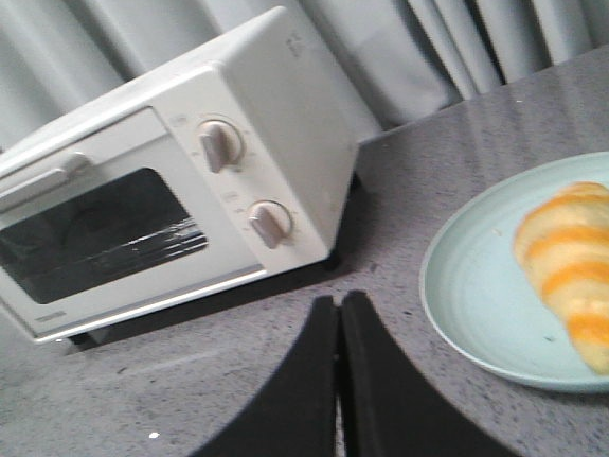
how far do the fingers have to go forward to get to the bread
0.142 metres
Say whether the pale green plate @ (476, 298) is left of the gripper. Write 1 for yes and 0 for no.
0
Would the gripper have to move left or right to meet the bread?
right
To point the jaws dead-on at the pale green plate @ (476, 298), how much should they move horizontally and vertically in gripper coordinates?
0.091 metres right and 0.117 metres down
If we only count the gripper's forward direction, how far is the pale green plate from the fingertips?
0.199 metres
